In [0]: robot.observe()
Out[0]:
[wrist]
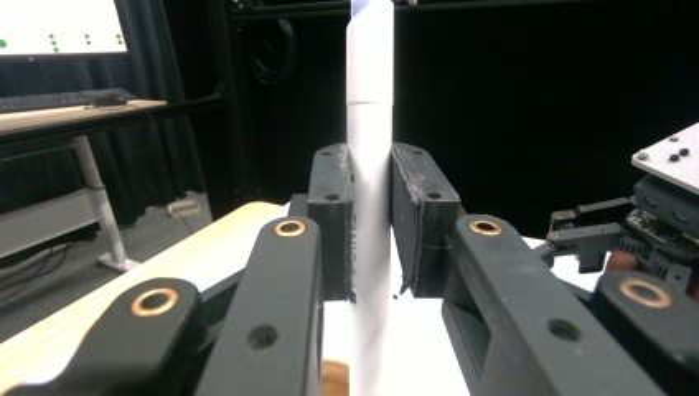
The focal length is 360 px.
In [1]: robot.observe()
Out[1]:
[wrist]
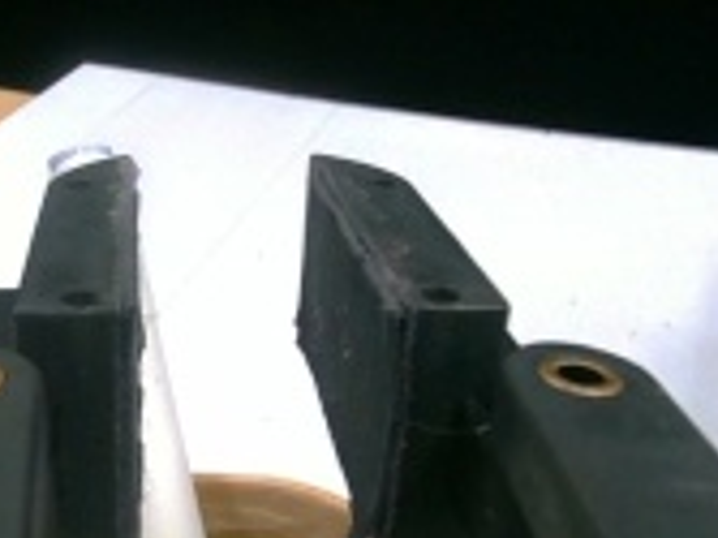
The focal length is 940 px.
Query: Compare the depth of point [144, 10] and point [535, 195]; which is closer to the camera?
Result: Point [535, 195]
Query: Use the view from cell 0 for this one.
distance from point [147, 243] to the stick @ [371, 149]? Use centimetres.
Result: 199 centimetres
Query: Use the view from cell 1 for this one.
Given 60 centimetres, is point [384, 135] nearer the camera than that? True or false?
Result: True
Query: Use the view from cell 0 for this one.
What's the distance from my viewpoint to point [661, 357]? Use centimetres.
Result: 5 centimetres
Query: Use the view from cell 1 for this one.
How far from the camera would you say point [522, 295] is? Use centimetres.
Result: 35 centimetres
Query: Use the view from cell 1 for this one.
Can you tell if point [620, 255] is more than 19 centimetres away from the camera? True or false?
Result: True
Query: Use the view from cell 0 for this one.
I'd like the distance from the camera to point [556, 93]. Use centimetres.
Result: 73 centimetres
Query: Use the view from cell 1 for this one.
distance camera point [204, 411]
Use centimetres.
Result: 28 centimetres
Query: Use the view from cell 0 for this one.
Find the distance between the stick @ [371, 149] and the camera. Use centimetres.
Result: 9 centimetres
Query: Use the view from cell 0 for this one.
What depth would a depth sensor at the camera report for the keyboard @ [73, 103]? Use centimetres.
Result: 113 centimetres
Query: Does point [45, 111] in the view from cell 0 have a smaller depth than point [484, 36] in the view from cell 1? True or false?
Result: False
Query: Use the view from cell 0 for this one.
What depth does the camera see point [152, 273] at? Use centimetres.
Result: 44 centimetres
